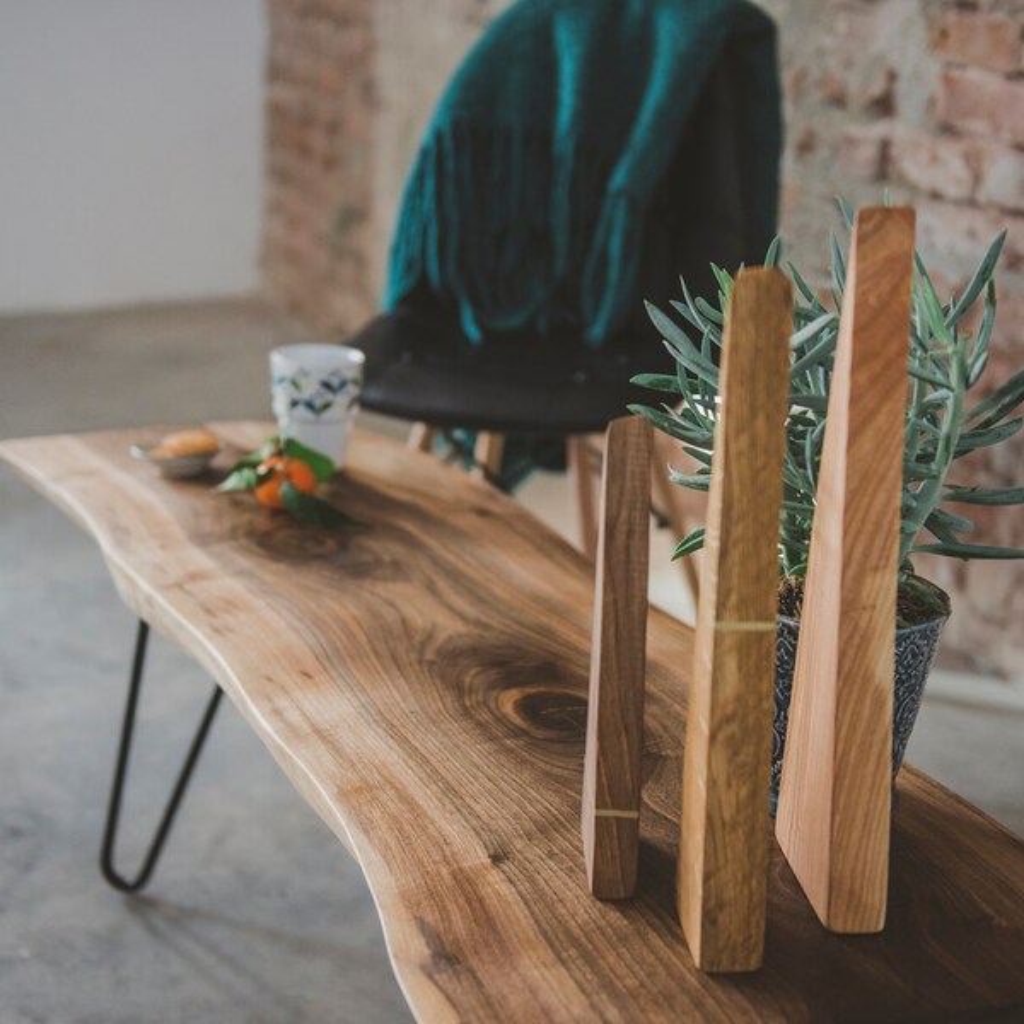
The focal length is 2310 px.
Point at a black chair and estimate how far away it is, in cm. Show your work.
Position in the image: (567, 366)
Edges: (417, 444), (741, 188)
Apparent span = sqrt((741 - 417)**2 + (444 - 188)**2) = 413 px
Physical span ~ 48.9 cm
Distance from the camera = focal length * physical span / apparent span = 2310 * 48.9 / 413 = 273.5 cm
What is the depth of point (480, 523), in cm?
208.4
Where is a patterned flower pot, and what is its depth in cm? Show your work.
Position in the image: (905, 692)
Edges: (775, 717), (937, 647)
Apparent span = sqrt((937 - 775)**2 + (717 - 647)**2) = 176 px
Physical span ~ 11.6 cm
Distance from the camera = focal length * physical span / apparent span = 2310 * 11.6 / 176 = 152.2 cm
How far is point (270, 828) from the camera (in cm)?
232.5
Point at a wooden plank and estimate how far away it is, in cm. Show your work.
Position in the image: (854, 598)
Edges: (833, 930), (879, 209)
Apparent span = sqrt((879 - 833)**2 + (930 - 209)**2) = 722 px
Physical span ~ 44.3 cm
Distance from the camera = focal length * physical span / apparent span = 2310 * 44.3 / 722 = 141.7 cm
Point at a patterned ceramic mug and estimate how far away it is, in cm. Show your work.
Position in the image: (316, 395)
Edges: (309, 345), (338, 466)
Apparent span = sqrt((338 - 309)**2 + (466 - 345)**2) = 124 px
Physical span ~ 11.7 cm
Distance from the camera = focal length * physical span / apparent span = 2310 * 11.7 / 124 = 218.0 cm
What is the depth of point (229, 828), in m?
2.33
